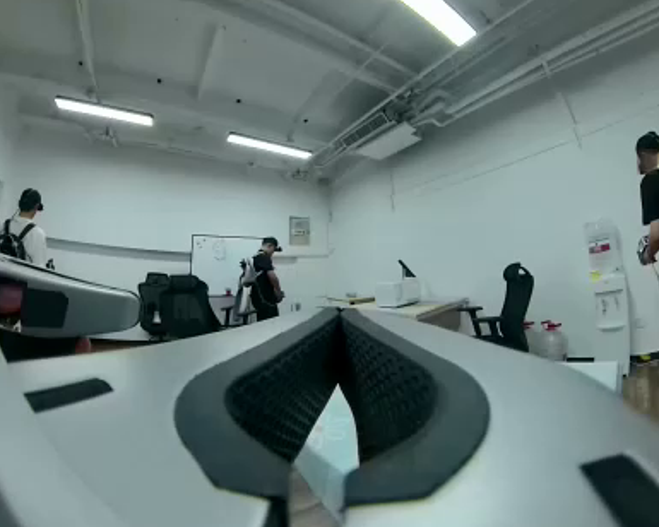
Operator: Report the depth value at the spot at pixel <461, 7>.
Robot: The camera is 154 cm from the spot at pixel <461, 7>.
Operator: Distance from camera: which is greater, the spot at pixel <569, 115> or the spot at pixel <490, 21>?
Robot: I'd go with the spot at pixel <569, 115>.
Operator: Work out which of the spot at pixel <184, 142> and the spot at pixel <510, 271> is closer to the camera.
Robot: Going with the spot at pixel <510, 271>.
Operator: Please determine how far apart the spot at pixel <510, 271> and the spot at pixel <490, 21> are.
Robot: Roughly 218 cm.
